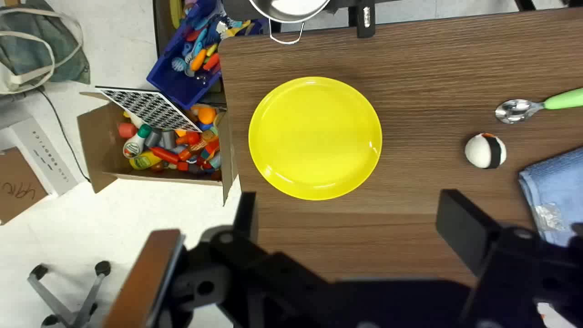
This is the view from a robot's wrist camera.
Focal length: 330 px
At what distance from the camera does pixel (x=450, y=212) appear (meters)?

0.151

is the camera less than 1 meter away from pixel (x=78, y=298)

no

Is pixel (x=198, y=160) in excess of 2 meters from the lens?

no

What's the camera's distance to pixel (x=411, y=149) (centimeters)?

48.2

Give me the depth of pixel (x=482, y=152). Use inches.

17.0

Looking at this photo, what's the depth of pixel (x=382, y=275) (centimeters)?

58.9

